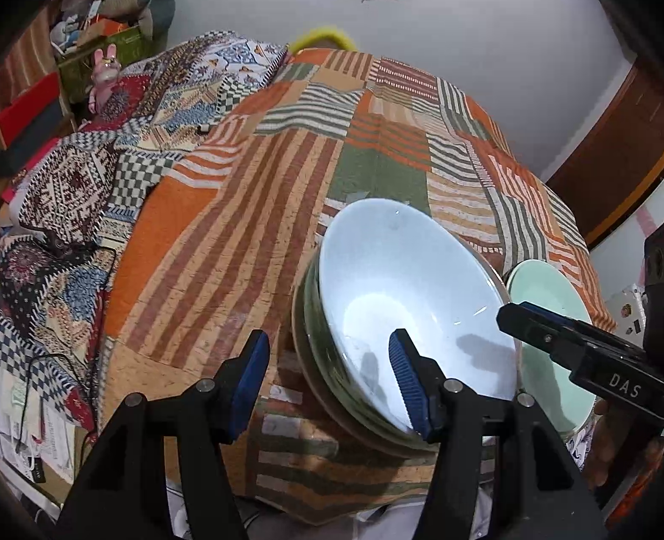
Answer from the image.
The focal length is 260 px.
- Does the camera see the spot at pixel (363, 45) from a shorter distance than the spot at pixel (251, 281)? (yes/no)
- no
- camera to the spot at pixel (344, 408) distance pls
- 3.9 in
- Quick one: depth of the spot at pixel (263, 209)?
- 8.3 in
- The spot at pixel (334, 463) is how far from the camera?
- 4.5 in
- From where this photo was taken, how far away is the spot at pixel (478, 249)?
- 9.3 in
- Can you estimate how far the spot at pixel (334, 463) is from the spot at pixel (344, 408)?
- 2.0 in
